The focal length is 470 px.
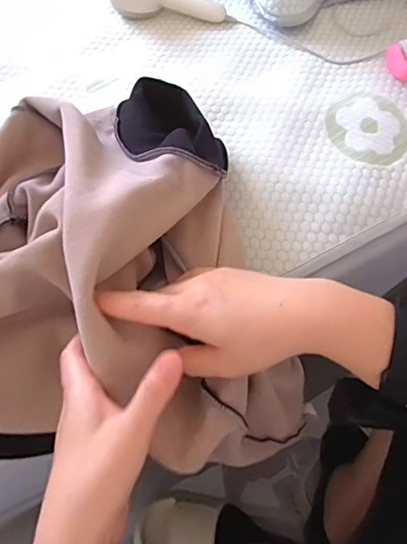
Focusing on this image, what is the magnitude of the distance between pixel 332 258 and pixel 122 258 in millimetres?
223

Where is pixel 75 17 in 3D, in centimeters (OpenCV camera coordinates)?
(-18.7, -37.6, 66.9)

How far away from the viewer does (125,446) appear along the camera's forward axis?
0.321m

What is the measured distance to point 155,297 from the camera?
1.171 feet

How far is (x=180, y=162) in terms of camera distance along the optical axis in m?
0.419

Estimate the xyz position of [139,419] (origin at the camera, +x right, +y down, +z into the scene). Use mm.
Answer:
(-35, 86, 325)

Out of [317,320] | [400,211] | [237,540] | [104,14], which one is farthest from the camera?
[237,540]

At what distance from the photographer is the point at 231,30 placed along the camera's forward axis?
0.611 m

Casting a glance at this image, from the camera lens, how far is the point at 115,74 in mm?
603

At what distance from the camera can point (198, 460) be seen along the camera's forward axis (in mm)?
381

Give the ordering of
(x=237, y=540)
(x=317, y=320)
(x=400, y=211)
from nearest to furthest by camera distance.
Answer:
(x=317, y=320) < (x=400, y=211) < (x=237, y=540)

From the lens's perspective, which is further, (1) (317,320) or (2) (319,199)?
(2) (319,199)

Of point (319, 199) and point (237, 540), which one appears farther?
point (237, 540)

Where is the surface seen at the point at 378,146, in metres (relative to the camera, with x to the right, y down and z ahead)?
(0.202, -0.145, 0.505)

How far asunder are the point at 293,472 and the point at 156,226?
123.5 centimetres

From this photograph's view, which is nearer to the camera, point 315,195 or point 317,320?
point 317,320

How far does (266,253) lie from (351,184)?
12.2 cm

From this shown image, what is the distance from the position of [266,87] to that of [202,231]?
0.244 meters

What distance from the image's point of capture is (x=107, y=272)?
366mm

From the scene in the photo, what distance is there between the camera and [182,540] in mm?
822

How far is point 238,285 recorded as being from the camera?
0.348 metres

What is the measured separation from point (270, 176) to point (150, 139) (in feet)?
0.443
